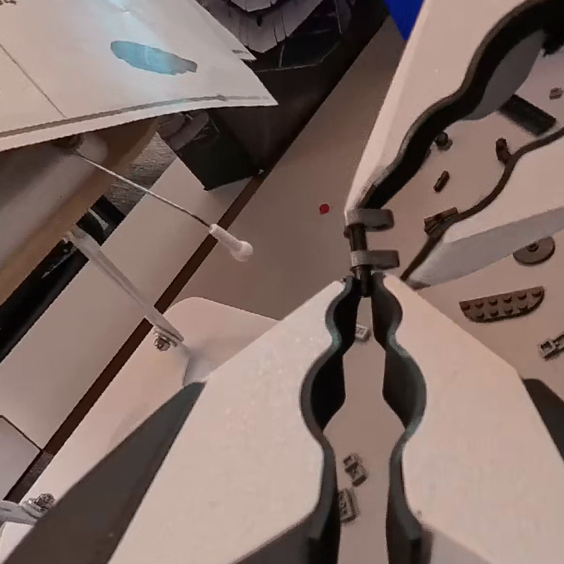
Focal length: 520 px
| farther from viewpoint pixel (180, 228) vs pixel (517, 319) | pixel (180, 228) |
| depth to pixel (52, 180) | 10 in |
| pixel (520, 138) distance from lens | 14 in |
| pixel (311, 108) distance from lens | 22 in |
| pixel (85, 531) depth from viewpoint | 3 in |
